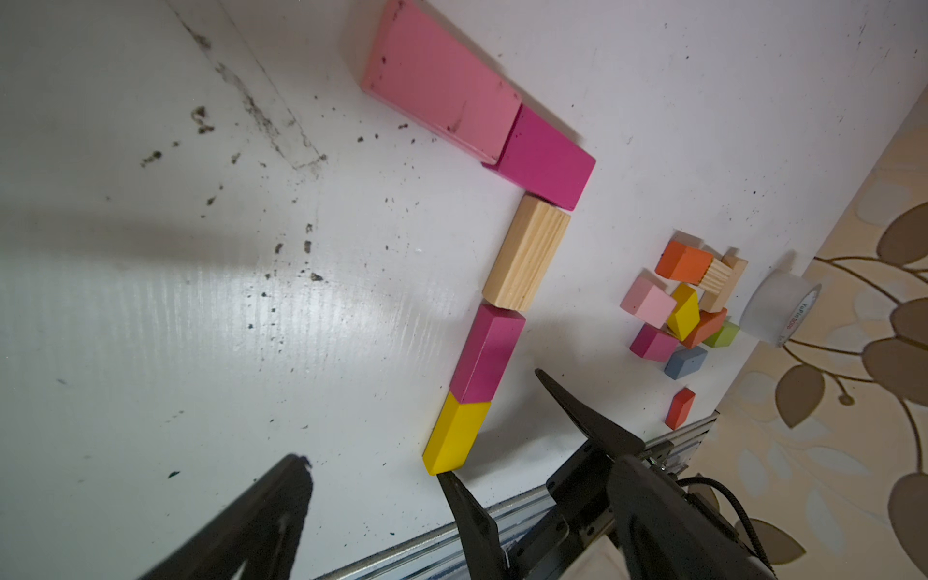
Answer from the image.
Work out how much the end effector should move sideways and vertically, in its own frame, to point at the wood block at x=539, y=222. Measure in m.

right 0.041 m / up 0.039 m

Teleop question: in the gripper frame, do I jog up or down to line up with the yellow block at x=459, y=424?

down

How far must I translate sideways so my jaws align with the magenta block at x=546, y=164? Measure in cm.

right 4.1 cm

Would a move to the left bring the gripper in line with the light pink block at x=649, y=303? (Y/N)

N

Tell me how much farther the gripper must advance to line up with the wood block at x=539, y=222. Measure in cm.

10.9 cm

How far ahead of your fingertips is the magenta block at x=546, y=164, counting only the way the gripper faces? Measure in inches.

4.2 in

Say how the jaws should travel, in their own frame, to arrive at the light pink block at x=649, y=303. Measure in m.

right 0.158 m / down 0.046 m / forward 0.177 m

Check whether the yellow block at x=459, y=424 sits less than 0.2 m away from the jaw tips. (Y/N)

Y

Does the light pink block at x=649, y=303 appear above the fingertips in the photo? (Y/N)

Y

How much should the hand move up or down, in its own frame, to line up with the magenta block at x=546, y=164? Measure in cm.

up 6.8 cm

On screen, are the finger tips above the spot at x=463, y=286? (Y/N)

N

